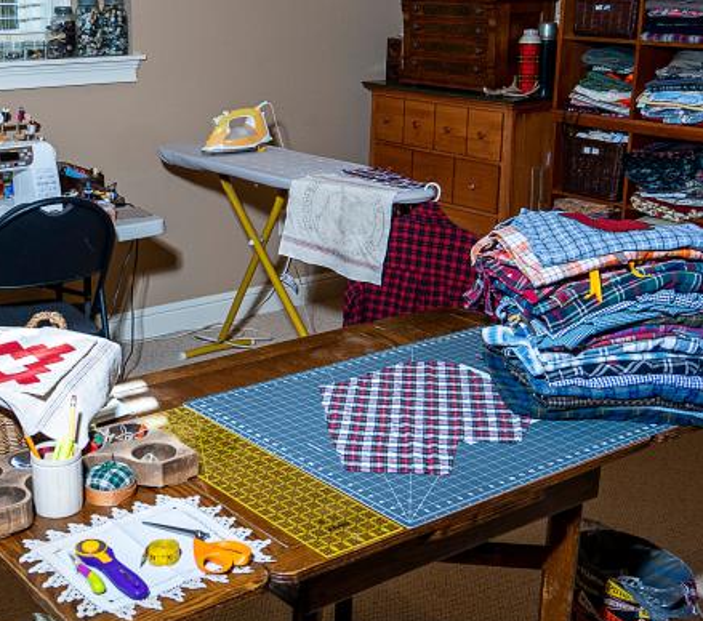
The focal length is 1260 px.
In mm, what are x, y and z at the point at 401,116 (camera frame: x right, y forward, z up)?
(196, 5036, 762)

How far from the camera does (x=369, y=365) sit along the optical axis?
7.91ft

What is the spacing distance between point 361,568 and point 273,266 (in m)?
2.98

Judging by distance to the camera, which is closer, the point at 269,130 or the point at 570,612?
the point at 570,612

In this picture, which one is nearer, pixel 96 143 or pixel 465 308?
pixel 465 308

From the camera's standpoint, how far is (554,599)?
7.33 feet

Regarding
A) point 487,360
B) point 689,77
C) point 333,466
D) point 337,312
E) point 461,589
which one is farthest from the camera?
point 337,312

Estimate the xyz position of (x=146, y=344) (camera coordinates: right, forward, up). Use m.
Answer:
(-0.79, 4.87, -0.14)

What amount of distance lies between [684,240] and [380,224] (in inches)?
66.2

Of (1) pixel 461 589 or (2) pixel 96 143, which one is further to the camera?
(2) pixel 96 143

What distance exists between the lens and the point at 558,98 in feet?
15.0

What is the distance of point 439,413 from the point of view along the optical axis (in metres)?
2.17

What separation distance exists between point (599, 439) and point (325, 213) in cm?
207

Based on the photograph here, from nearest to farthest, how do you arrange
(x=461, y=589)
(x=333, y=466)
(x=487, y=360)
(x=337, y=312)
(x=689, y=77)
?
(x=333, y=466) < (x=487, y=360) < (x=461, y=589) < (x=689, y=77) < (x=337, y=312)

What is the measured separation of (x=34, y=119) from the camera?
443cm

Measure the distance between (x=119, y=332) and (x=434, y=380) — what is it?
8.96ft

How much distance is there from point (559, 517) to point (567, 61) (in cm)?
271

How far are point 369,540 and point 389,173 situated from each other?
8.48 ft

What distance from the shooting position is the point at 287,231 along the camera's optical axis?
4.13 meters

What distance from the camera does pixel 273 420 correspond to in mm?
2162

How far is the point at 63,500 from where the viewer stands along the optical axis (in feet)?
5.81

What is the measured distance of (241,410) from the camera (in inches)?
86.7

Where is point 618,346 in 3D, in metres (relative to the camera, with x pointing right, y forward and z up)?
(0.45, 2.14, -0.06)
